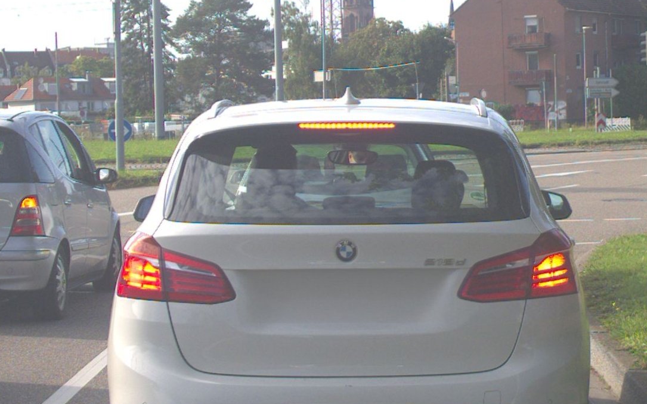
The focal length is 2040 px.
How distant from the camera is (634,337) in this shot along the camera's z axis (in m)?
12.4

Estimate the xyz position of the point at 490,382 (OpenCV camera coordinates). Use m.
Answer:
(0.57, 0.62, 7.02)

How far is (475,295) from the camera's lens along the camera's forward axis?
700 centimetres

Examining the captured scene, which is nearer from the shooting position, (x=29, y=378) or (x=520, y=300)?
(x=520, y=300)

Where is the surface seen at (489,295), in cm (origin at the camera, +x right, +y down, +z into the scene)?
(57, 32, 704)

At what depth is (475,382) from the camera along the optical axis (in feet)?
23.0

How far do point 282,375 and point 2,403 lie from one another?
14.2ft

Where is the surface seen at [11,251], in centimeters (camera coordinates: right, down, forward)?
(-221, 34, 1456)

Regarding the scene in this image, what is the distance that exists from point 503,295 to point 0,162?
8.44 metres

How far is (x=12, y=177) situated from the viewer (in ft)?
48.3

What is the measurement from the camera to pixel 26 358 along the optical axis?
13.0 metres

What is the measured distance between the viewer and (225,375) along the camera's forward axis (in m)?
7.04

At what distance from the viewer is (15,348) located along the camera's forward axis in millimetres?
13533

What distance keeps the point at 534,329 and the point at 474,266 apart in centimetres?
30

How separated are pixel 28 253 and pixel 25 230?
0.21m

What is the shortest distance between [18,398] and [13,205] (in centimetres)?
380

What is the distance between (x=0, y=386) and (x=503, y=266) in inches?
210

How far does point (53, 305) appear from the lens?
1474 centimetres

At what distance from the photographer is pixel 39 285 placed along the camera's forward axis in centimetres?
1456
